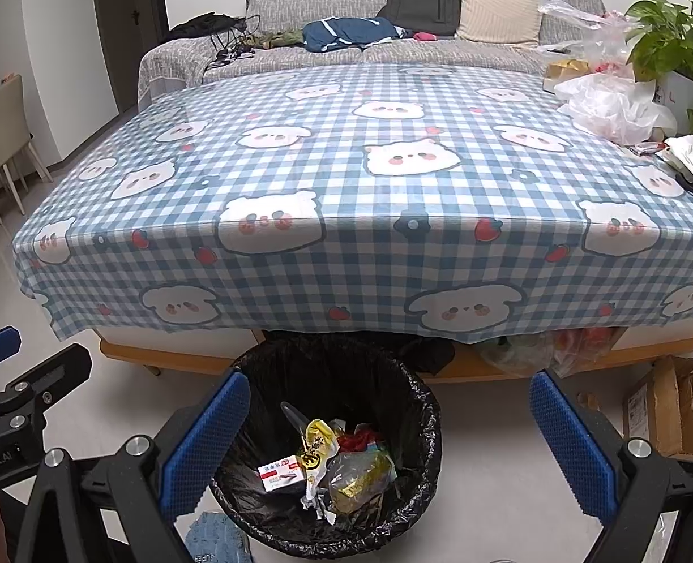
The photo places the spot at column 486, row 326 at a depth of thirty-seven centimetres.
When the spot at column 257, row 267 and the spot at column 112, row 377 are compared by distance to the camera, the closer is the spot at column 257, row 267.
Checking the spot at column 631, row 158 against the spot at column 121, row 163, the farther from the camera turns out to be the spot at column 121, row 163.
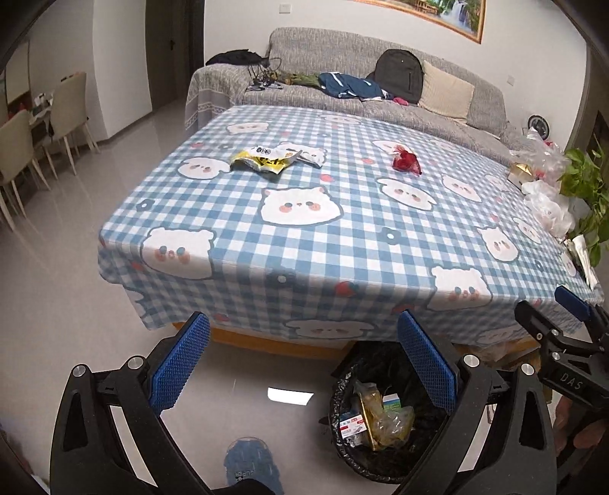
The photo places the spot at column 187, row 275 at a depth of twenty-five centimetres.
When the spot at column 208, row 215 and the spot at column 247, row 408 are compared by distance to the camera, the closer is the spot at column 208, row 215.
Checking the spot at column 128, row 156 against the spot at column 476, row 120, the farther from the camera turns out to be the spot at column 128, row 156.
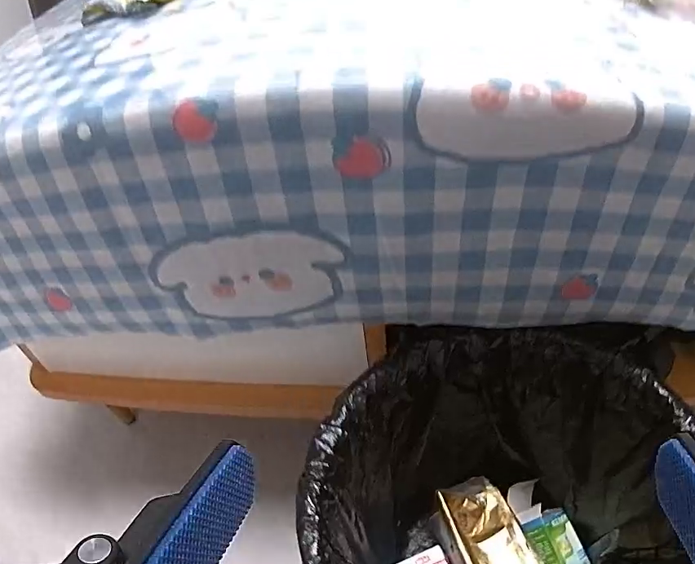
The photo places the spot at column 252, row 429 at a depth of sixty-one centimetres.
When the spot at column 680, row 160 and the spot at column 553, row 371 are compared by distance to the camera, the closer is the spot at column 680, row 160.
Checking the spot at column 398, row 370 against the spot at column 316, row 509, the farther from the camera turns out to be the spot at column 398, row 370.
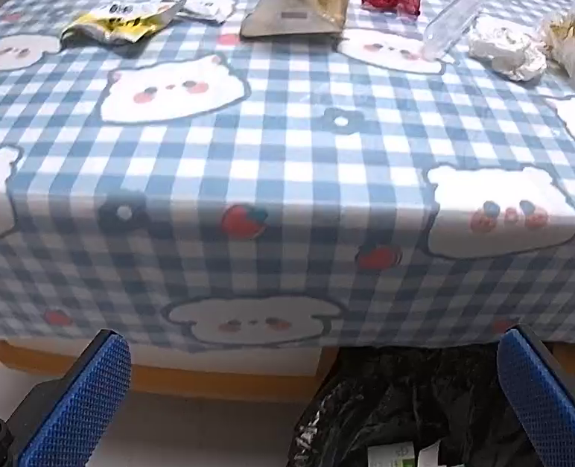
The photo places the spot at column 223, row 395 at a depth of forty-eight centimetres.
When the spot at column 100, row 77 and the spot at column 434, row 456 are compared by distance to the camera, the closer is the spot at column 100, row 77.
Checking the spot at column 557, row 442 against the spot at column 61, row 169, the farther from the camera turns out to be the spot at column 61, row 169.
